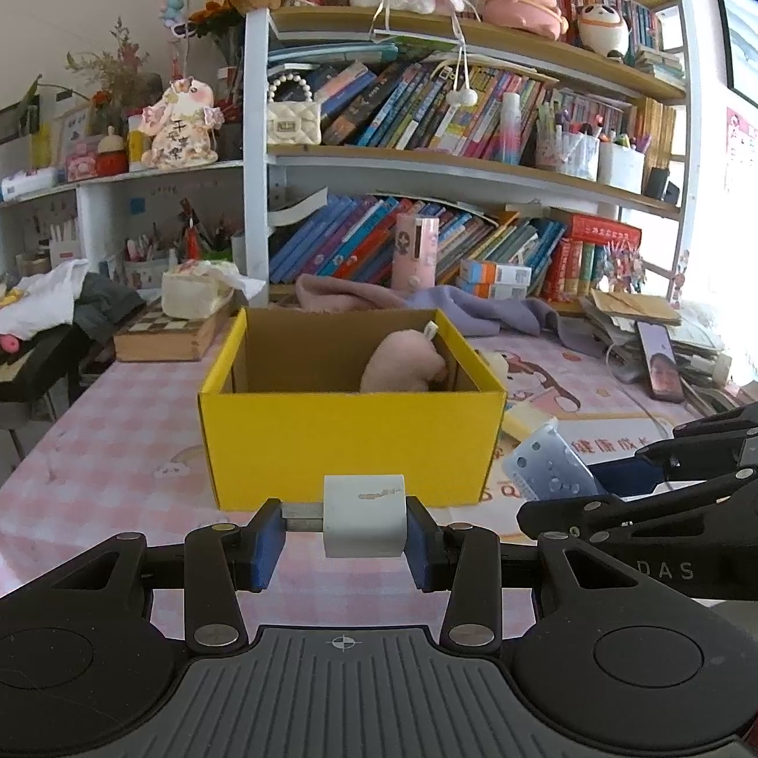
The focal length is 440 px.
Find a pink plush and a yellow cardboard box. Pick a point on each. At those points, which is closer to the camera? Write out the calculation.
Pink plush: pixel (407, 361), depth ≈ 45.7 cm
Yellow cardboard box: pixel (284, 414), depth ≈ 31.7 cm
Comparison: 31.7 < 45.7
Closer to the camera: yellow cardboard box
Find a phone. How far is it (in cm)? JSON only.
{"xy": [656, 343], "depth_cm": 61.9}
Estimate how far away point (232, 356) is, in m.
0.41
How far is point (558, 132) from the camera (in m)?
0.65
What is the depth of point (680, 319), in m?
0.62
